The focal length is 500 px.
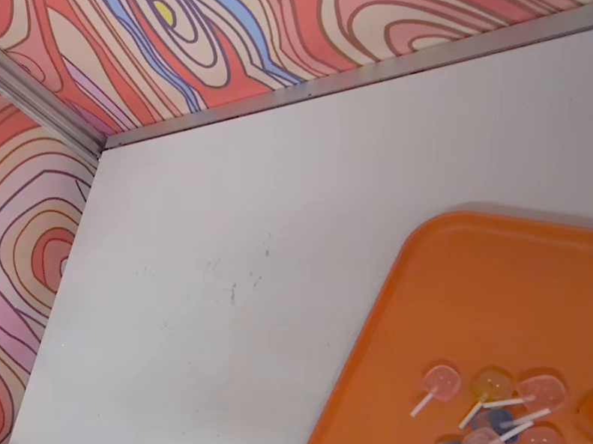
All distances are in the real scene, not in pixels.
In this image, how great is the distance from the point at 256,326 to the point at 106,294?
23.6 centimetres

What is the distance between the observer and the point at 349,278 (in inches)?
18.77

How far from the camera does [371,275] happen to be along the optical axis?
0.469 metres

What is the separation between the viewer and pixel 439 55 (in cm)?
55.6

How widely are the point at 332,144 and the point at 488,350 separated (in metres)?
0.235

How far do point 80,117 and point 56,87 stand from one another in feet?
0.214

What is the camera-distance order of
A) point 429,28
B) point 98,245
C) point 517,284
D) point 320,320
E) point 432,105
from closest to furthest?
1. point 517,284
2. point 320,320
3. point 432,105
4. point 429,28
5. point 98,245

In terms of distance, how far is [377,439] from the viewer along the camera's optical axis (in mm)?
399

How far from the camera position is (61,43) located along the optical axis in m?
0.631

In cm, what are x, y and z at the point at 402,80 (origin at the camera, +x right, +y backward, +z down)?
(8.5, -54.9, -11.6)

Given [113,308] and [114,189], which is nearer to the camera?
[113,308]

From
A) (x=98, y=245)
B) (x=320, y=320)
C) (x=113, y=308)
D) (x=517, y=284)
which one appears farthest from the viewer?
(x=98, y=245)

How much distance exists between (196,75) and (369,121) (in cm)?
22.7

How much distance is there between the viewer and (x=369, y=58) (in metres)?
0.593

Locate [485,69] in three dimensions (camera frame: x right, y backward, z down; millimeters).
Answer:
(138, -513, -110)

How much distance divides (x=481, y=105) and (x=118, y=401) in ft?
1.402

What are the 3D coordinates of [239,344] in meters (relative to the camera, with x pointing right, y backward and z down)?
(-0.054, -0.493, 0.111)

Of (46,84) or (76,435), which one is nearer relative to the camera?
(76,435)

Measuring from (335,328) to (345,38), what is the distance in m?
0.276

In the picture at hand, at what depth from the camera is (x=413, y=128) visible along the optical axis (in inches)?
20.42

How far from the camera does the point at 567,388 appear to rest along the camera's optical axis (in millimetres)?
373

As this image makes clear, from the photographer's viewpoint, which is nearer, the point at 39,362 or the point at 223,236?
the point at 223,236

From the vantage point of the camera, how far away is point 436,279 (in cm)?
44.0
